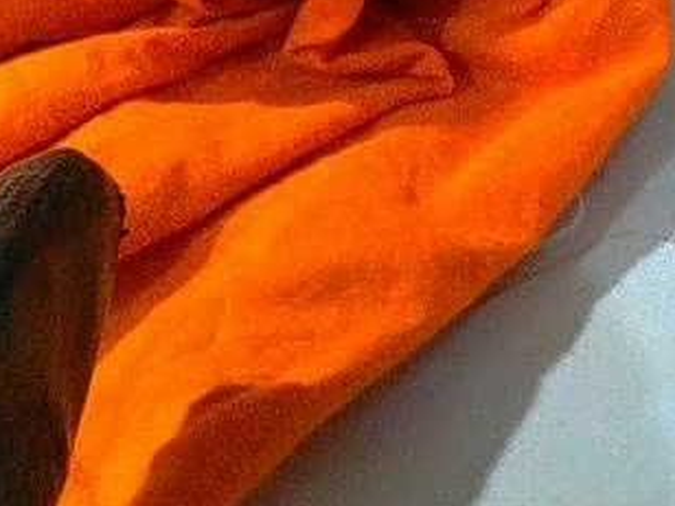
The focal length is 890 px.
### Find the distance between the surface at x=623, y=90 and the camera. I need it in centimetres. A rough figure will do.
Roughly 15 cm.

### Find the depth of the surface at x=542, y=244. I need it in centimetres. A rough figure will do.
Roughly 15 cm.

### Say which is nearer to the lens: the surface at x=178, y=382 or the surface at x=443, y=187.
The surface at x=178, y=382.

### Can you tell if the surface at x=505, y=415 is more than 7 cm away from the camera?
Yes.

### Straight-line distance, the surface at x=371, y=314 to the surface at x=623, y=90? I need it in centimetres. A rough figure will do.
Roughly 6 cm.

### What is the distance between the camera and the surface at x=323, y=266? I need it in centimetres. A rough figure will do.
Roughly 13 cm.

